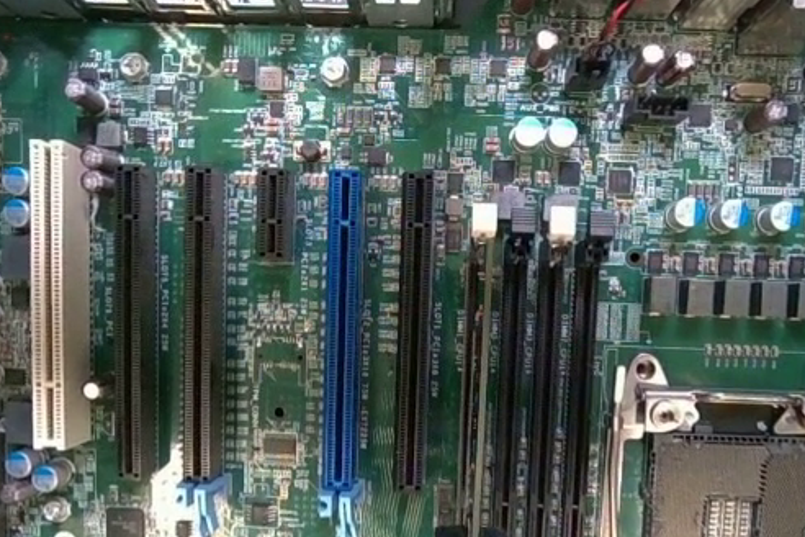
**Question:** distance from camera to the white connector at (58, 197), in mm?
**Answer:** Roughly 172 mm.

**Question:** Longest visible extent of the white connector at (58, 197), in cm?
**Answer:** About 8.3 cm, I think.

